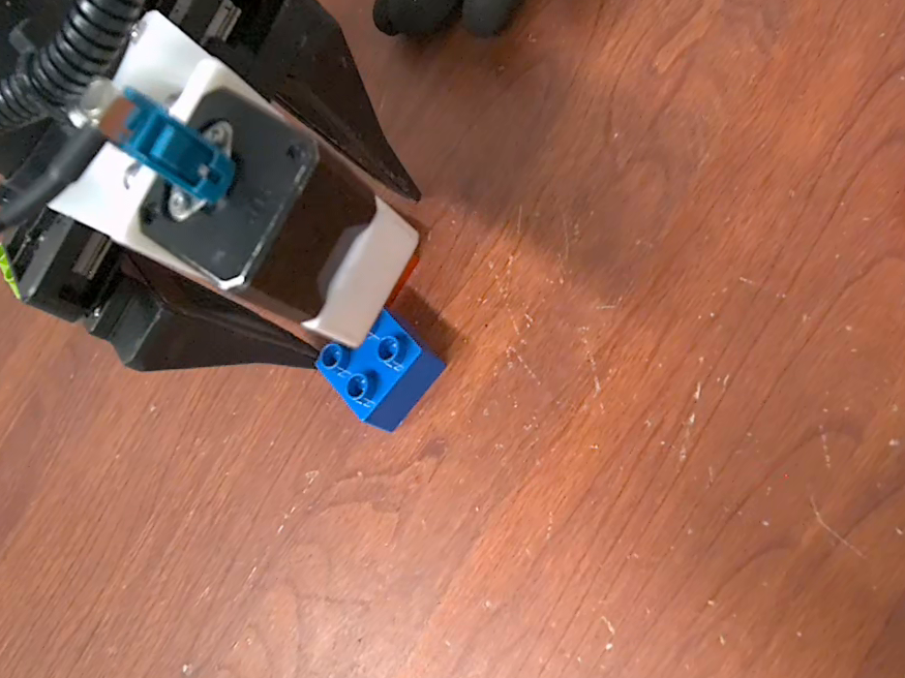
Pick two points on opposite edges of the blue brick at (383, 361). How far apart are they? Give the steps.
Physical size ≈ 3.2 cm
Endpoints: (347, 403), (410, 332)
Size in pixels = √((410 - 347)² + (403 - 332)²) = 95 px
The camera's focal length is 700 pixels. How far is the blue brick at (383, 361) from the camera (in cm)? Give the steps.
Distance from the camera = focal length · physical size / size in pixels = 700 · 3.2 / 95 = 23.6 cm
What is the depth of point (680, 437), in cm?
21.7
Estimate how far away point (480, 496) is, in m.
0.236
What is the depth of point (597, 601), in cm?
21.4
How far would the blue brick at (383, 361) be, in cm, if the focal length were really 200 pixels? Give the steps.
Distance from the camera = focal length · physical size / size in pixels = 200 · 3.2 / 95 = 6.7 cm
